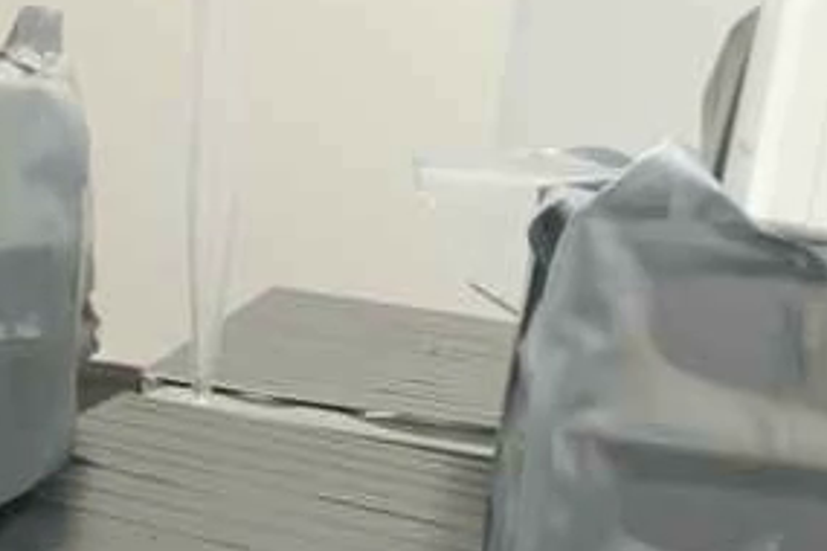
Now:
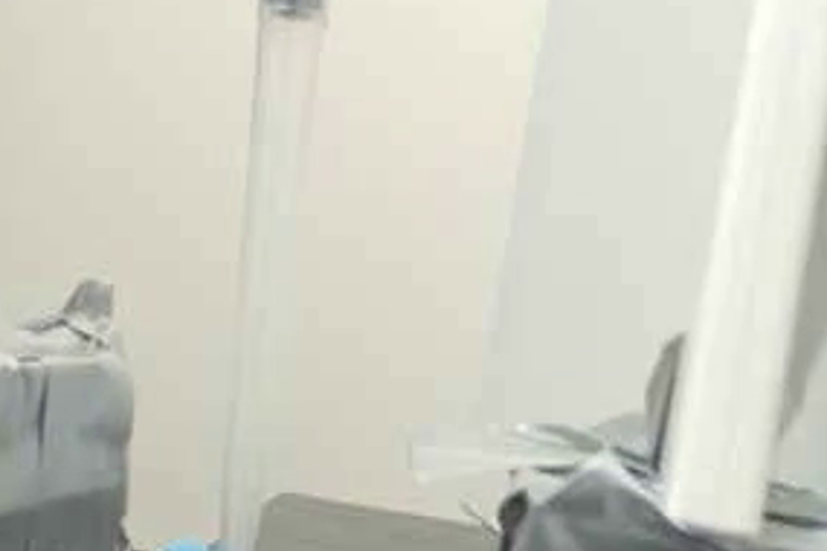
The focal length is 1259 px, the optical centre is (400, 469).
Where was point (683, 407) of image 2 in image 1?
[765, 83]
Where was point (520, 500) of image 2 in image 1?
[556, 214]
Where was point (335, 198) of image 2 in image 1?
out of view
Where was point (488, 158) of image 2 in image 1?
out of view
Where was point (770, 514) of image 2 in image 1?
out of view
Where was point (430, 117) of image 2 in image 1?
out of view
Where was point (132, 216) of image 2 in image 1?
out of view
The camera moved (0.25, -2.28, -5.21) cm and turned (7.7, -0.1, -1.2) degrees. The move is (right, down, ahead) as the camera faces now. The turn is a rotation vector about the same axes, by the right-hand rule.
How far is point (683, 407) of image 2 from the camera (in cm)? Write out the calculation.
In image 1: (765, 83)
Lens distortion: small
Corrected for the turn = (765, 83) rotated by (-7.7, 0.1, 1.2) degrees = (762, 269)
Disparity in y = 269 - 407 = -138 px
Pixels from centre = 269 - 469 = -200 px
Depth = (focal length · move down - pixels from centre · move ahead) / disparity = (1259 · (-2.28) - (-200) · (-5.21)) / (-138) = (-2870.52 - 1042) / (-138) = -3912.52 / (-138) = 28.4 cm
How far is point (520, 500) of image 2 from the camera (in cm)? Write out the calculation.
In image 1: (556, 214)
Lens distortion: small
Corrected for the turn = (556, 214) rotated by (-7.7, 0.1, 1.2) degrees = (559, 390)
Disparity in y = 390 - 500 = -110 px
Pixels from centre = 390 - 469 = -79 px
Depth = (focal length · move down - pixels from centre · move ahead) / disparity = (1259 · (-2.28) - (-79) · (-5.21)) / (-110) = (-2870.52 - 411.59) / (-110) = -3282.11 / (-110) = 29.8 cm
